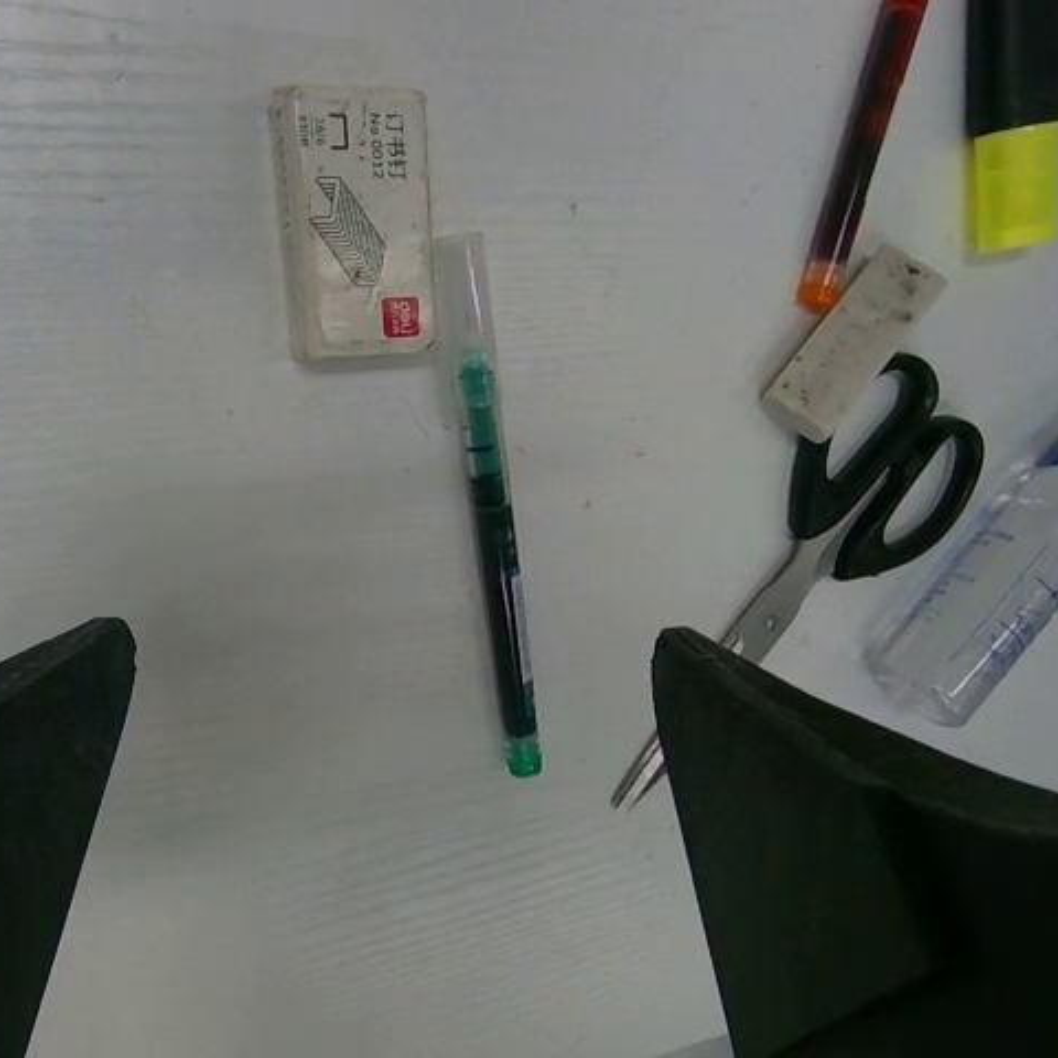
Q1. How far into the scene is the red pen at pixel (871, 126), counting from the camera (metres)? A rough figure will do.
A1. 0.22 m

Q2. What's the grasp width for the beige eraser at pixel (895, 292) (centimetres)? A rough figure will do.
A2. 2 cm

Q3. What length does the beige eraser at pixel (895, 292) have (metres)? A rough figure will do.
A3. 0.06 m

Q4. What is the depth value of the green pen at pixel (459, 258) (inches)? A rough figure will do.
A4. 8 in

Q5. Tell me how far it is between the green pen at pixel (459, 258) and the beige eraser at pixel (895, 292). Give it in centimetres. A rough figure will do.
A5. 12 cm

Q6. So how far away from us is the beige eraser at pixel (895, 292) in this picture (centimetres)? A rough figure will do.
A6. 23 cm

